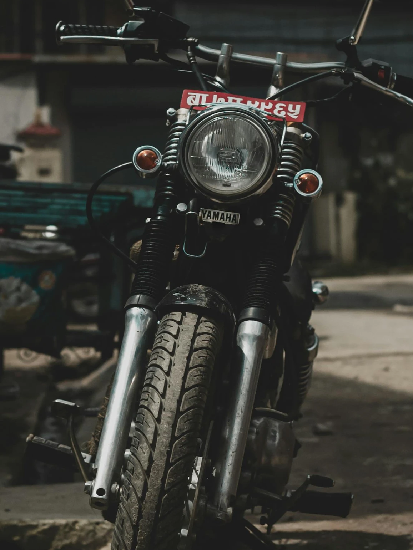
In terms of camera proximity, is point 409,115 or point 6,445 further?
point 409,115

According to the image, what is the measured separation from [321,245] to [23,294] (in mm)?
32903

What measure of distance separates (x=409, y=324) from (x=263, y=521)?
12.9 metres

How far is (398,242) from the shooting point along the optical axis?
4057cm

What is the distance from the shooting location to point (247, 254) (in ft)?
17.1

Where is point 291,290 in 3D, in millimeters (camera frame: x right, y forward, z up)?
(275, 6079, -51)

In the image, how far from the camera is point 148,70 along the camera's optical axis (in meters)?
6.10

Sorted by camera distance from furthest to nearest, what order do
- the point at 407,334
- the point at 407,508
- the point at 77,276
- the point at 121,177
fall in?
the point at 121,177
the point at 407,334
the point at 77,276
the point at 407,508

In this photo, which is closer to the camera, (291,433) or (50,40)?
(291,433)

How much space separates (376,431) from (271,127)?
518 cm

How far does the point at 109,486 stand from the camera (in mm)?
4555

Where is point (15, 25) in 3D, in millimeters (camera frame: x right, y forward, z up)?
(-3998, 39400, 5233)

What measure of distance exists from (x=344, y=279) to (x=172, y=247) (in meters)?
28.3

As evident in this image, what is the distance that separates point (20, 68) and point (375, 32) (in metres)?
10.2

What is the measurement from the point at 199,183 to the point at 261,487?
830 millimetres

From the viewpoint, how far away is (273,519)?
204 inches

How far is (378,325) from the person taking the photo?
58.9 ft

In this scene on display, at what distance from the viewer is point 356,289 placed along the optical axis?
27.8m

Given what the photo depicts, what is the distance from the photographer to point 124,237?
980cm

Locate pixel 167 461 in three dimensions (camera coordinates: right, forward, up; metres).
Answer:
(-0.09, 4.24, -0.42)

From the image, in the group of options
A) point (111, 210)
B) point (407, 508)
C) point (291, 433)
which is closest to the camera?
point (291, 433)

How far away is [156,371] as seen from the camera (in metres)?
4.45

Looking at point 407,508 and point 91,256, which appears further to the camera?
point 91,256
